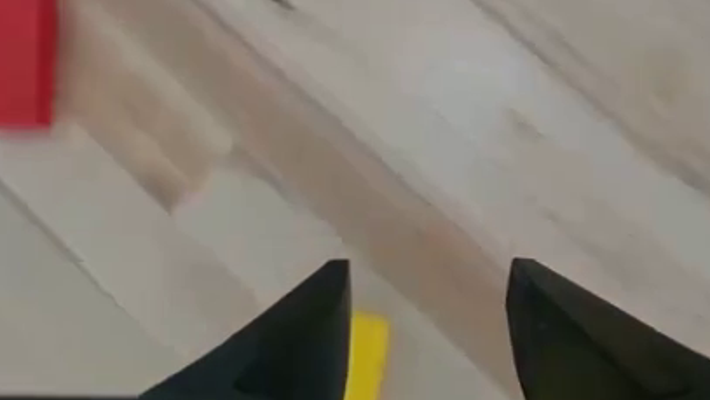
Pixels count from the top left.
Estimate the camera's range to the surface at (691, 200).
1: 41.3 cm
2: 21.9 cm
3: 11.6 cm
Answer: 2
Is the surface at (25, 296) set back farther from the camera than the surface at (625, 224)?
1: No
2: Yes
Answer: 2
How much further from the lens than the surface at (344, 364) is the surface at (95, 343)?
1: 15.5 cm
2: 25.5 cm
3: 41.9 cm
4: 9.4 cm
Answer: 1
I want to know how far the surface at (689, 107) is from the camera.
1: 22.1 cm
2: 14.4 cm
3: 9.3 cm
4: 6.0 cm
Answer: 1
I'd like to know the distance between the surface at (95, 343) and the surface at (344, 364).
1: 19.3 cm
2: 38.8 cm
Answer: 1
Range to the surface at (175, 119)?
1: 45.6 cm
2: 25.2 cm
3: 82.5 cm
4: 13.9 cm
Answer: 2
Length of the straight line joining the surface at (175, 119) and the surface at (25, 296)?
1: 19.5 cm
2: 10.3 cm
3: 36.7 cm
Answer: 2
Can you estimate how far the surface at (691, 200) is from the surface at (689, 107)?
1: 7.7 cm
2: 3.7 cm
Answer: 2
